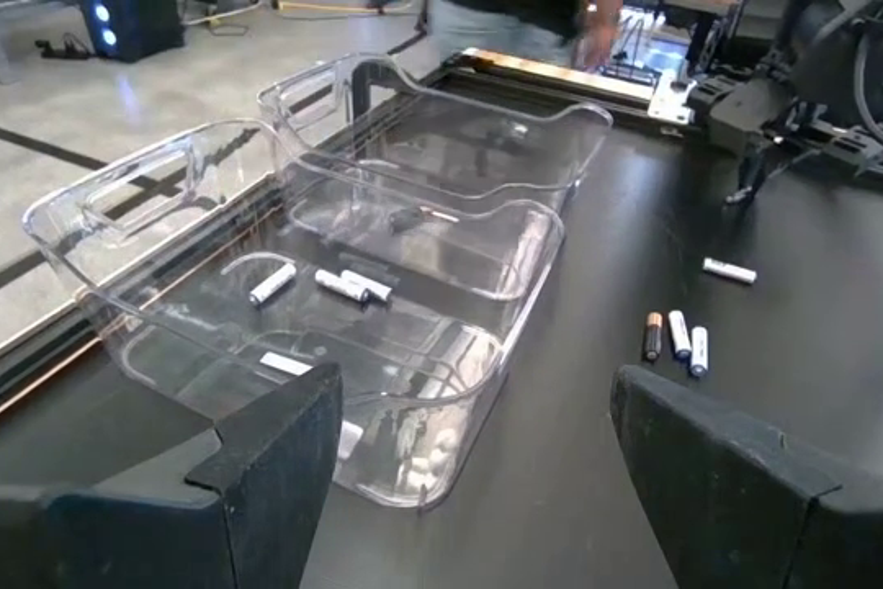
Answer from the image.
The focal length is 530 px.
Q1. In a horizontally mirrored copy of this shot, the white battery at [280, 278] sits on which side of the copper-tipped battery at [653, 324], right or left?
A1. right

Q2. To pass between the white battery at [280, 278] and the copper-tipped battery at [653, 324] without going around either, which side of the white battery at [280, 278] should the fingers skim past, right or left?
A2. right

